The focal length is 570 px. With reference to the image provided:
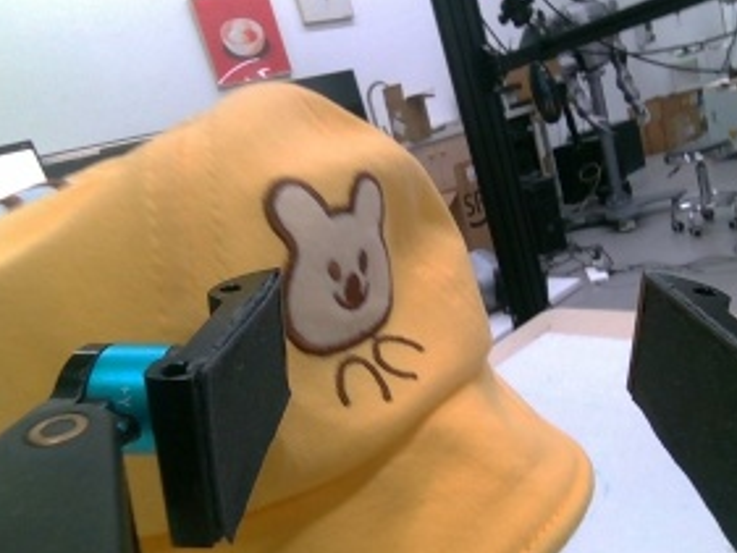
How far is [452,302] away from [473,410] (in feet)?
0.10

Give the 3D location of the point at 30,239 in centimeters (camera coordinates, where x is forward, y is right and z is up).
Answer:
(12.1, -6.9, 0.7)

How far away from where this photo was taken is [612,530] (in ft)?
1.07

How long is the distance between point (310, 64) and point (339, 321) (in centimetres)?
385.9

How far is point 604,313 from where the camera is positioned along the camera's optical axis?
2.228 feet

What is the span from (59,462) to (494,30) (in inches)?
57.14

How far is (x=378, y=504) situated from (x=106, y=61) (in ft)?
11.19

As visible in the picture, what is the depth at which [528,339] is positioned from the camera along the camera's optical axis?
628 millimetres

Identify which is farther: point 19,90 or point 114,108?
point 114,108

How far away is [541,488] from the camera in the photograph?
0.13 metres

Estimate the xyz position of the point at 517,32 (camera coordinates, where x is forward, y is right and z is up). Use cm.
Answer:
(132.2, 35.3, 57.4)

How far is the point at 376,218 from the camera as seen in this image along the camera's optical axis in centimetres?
14.9

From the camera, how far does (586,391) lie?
485 millimetres

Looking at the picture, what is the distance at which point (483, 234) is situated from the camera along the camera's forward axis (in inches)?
126.38

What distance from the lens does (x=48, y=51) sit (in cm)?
287.6

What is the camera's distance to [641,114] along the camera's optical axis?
3888mm

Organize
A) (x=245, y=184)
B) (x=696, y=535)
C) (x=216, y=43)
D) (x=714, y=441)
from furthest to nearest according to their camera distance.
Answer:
(x=216, y=43)
(x=696, y=535)
(x=245, y=184)
(x=714, y=441)

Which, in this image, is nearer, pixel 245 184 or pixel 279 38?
pixel 245 184

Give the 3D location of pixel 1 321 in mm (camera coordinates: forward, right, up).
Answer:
(115, -72, -9)

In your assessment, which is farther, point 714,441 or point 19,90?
point 19,90

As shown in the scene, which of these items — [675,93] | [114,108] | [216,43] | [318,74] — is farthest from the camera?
[675,93]

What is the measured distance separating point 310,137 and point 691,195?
383.8 cm

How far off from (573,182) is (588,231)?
428 millimetres
